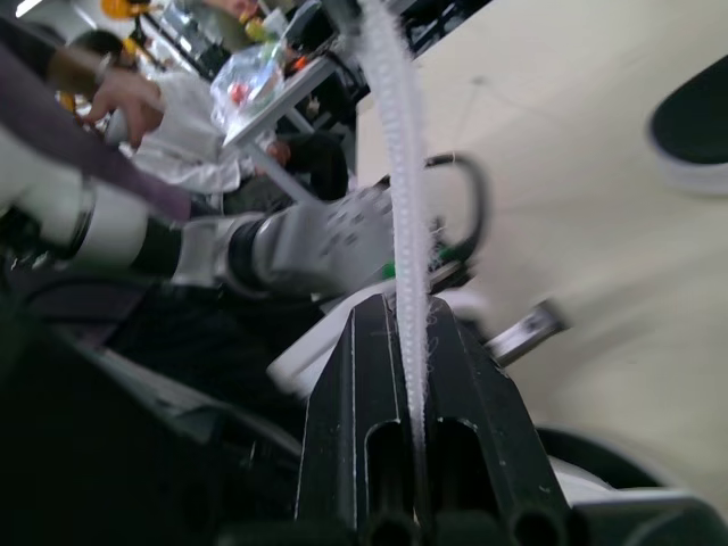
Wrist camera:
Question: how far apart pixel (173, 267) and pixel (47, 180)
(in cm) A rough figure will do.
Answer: 10 centimeters

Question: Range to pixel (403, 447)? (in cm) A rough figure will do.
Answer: 6 centimeters

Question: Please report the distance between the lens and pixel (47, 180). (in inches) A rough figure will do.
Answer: 11 inches

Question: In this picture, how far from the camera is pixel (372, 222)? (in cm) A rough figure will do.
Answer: 27 centimeters

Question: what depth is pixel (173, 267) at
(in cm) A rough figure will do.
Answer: 34 centimeters

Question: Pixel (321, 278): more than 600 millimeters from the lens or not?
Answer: no

